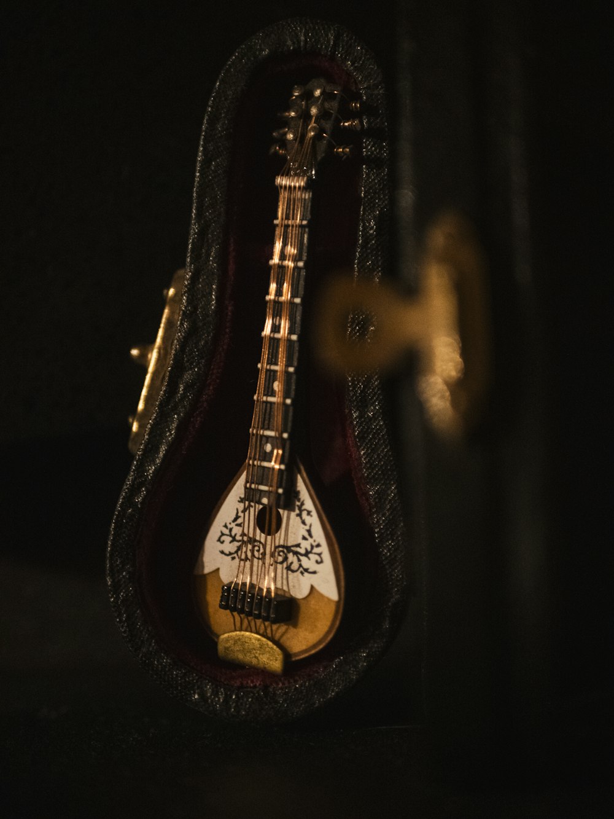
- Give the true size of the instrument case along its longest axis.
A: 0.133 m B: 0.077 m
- A
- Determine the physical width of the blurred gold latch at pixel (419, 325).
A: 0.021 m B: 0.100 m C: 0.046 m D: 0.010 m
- A
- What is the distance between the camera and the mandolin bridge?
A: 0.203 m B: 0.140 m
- A
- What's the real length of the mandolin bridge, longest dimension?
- 0.013 m
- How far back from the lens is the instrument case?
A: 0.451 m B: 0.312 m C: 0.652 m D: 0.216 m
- D
